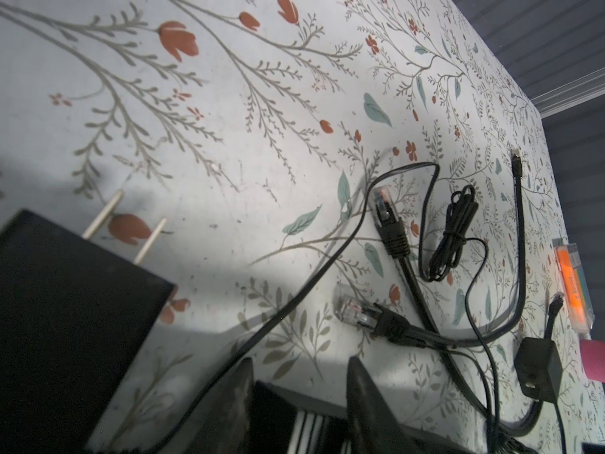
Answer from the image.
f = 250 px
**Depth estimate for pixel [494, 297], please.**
Somewhere near 25.8 centimetres.

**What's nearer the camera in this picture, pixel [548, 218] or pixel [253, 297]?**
Pixel [253, 297] is in front.

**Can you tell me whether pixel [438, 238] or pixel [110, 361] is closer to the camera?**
Pixel [110, 361], by the look of it.

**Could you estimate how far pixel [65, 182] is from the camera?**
7.5 centimetres or so.

